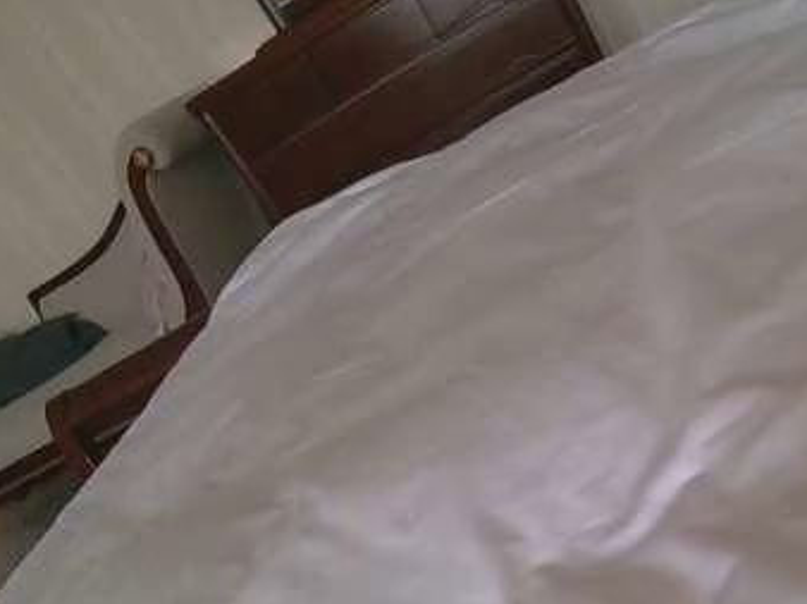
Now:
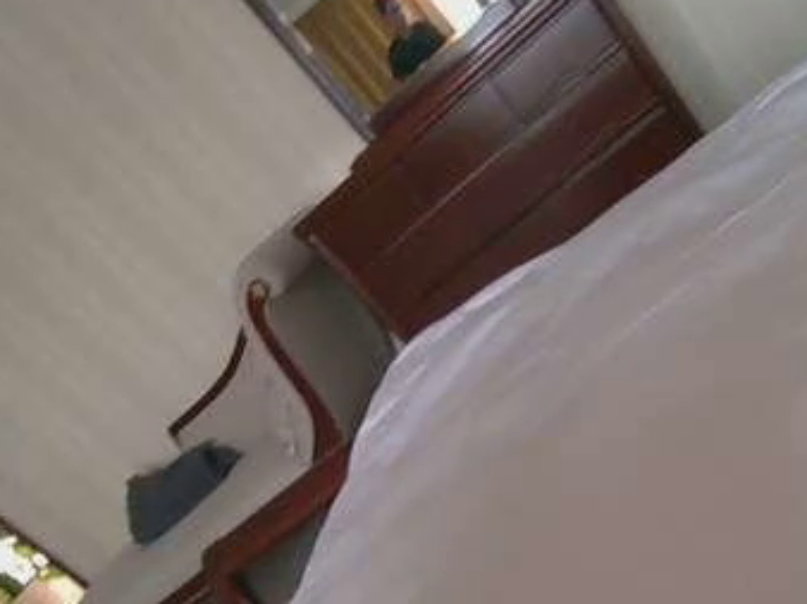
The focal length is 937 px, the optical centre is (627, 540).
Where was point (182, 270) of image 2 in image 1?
[62, 129]
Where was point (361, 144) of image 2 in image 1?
[271, 31]
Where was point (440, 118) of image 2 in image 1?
[355, 16]
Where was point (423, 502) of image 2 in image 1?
[263, 344]
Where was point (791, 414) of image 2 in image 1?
[578, 276]
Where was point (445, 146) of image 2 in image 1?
[356, 47]
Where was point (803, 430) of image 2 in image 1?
[583, 287]
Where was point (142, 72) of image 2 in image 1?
out of view
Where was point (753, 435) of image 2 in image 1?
[545, 291]
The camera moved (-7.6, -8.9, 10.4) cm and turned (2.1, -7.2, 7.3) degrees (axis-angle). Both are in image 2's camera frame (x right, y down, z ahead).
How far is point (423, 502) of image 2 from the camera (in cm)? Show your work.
In image 1: (263, 344)
Lens distortion: small
Without the rotation = (263, 344) rotated by (-2.1, 7.2, -7.3) degrees = (376, 425)
Shift in y = 425 − 502 = -77 px
Pixels from centre = 425 − 540 = -115 px
Depth = (focal length × move down − pixels from centre × move ahead) / shift = (937 × (-8.9) − (-115) × 10.4) / (-77) = (-8339.3 − (-1196)) / (-77) = -7143.3 / (-77) = 92.8 cm
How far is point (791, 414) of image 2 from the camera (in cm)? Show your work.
In image 1: (578, 276)
Lens distortion: small
Without the rotation = (578, 276) rotated by (-2.1, 7.2, -7.3) degrees = (665, 314)
Shift in x = 665 − 791 = -126 px
Pixels from centre = 665 − 627 = 38 px
Depth = (focal length × move right − pixels from centre × move ahead) / shift = (937 × (-7.6) − 38 × 10.4) / (-126) = (-7121.2 − 395.2) / (-126) = -7516.4 / (-126) = 59.7 cm
